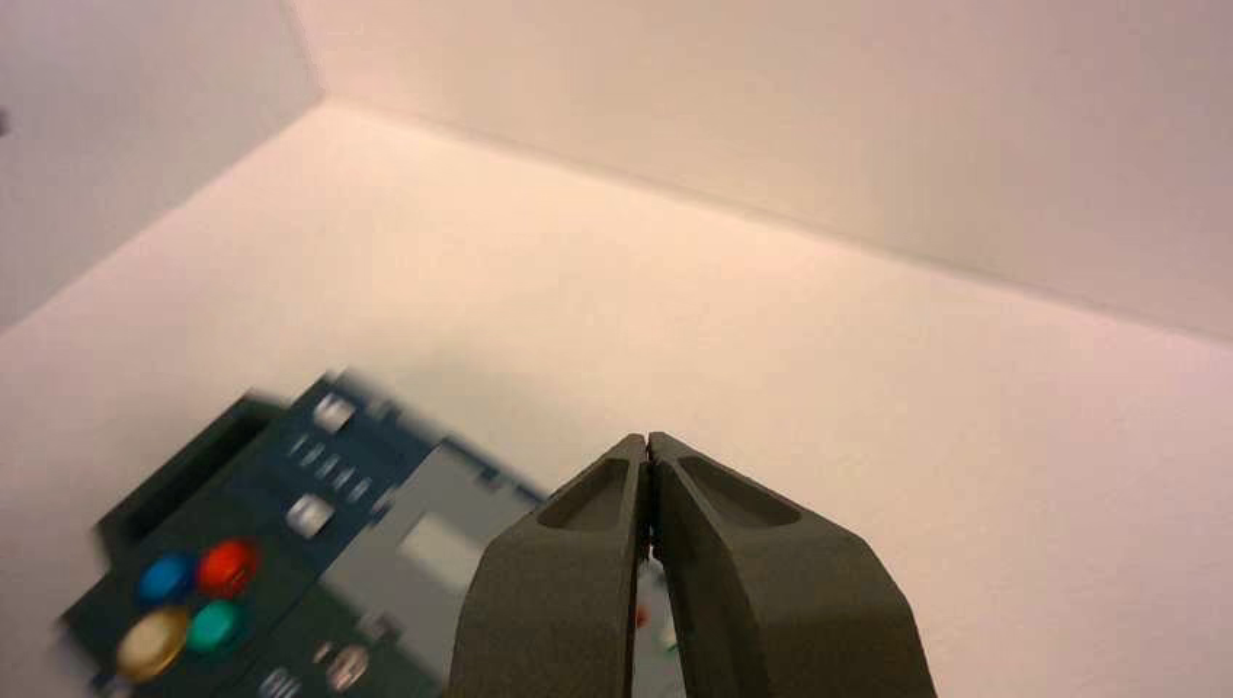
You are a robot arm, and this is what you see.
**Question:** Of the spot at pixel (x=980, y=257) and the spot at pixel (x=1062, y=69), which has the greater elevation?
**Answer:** spot at pixel (x=1062, y=69)

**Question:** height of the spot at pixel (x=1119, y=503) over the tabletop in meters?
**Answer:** 0.000

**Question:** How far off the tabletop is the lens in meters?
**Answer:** 0.428

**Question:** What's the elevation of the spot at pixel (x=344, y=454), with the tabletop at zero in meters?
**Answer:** 0.088

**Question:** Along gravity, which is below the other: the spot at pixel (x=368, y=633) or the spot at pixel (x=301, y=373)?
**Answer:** spot at pixel (x=301, y=373)

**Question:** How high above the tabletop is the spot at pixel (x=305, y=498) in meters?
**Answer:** 0.090

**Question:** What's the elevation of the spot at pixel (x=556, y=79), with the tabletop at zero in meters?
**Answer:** 0.103

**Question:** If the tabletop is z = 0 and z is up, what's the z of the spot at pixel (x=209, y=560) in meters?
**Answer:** 0.097

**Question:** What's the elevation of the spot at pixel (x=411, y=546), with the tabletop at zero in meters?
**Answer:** 0.085

